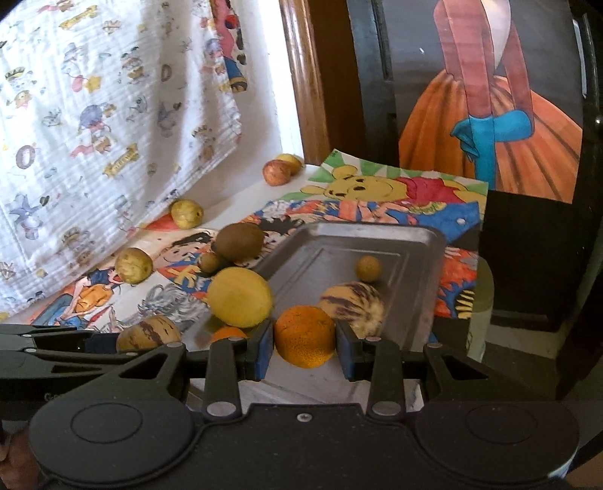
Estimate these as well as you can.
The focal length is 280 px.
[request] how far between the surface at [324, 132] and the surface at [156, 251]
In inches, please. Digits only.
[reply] 18.2
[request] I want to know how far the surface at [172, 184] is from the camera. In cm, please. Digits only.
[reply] 47.0
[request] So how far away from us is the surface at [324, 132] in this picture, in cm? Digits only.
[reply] 62.9
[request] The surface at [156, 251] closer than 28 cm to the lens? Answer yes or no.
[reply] No.
